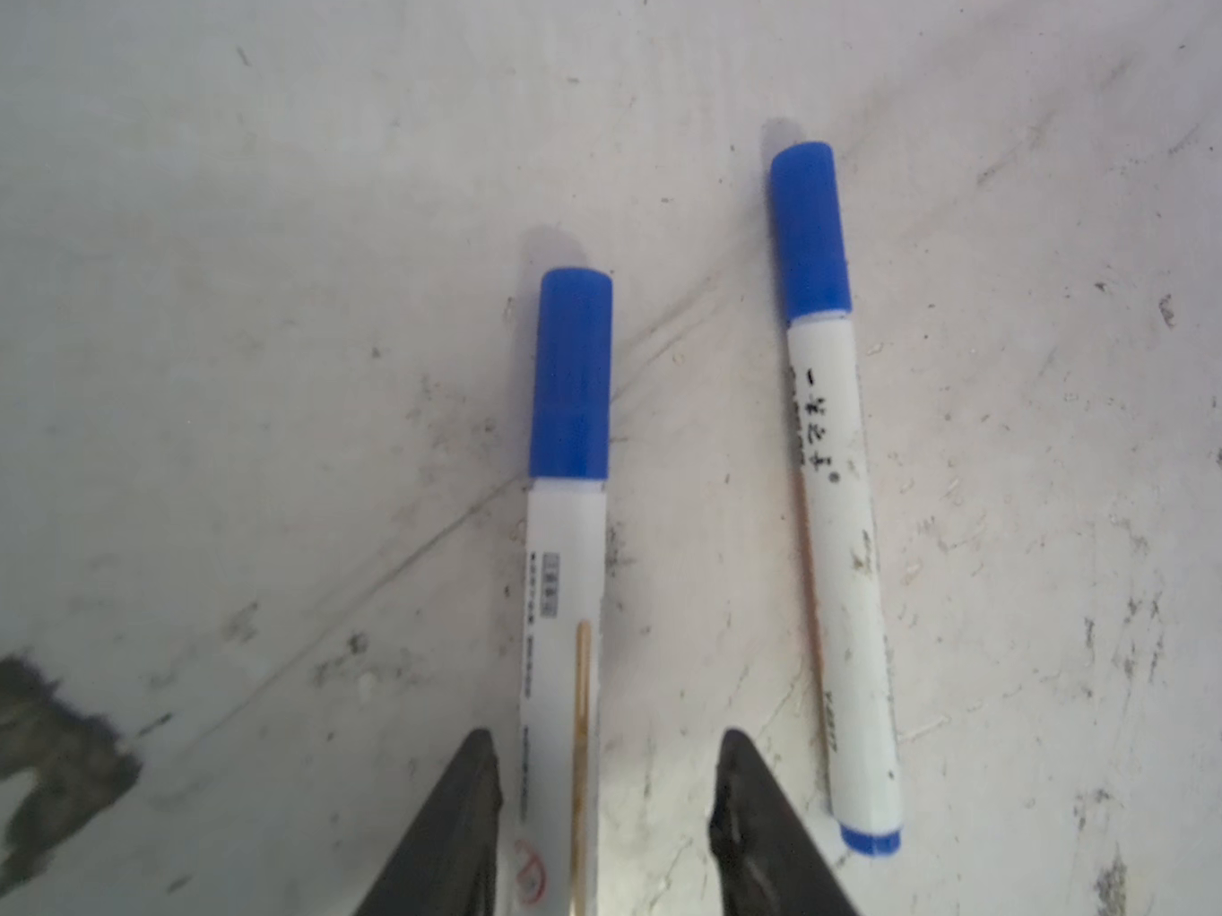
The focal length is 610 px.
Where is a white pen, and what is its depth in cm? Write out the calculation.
Pixel: (805, 182)
Edge pixels: (805, 503), (869, 496)
Span in pixels = √((869 − 805)² + (503 − 496)²) = 64 px
Real span ≈ 1.3 cm
Depth = focal length × real span ÷ span in pixels = 610 × 1.3 ÷ 64 = 12.4 cm
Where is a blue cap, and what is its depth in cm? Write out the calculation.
Pixel: (572, 354)
Edge pixels: (567, 478), (577, 268)
Span in pixels = √((577 − 567)² + (478 − 268)²) = 210 px
Real span ≈ 3.4 cm
Depth = focal length × real span ÷ span in pixels = 610 × 3.4 ÷ 210 = 9.9 cm
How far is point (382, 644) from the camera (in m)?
0.099
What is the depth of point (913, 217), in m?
0.155
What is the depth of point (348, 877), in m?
0.095
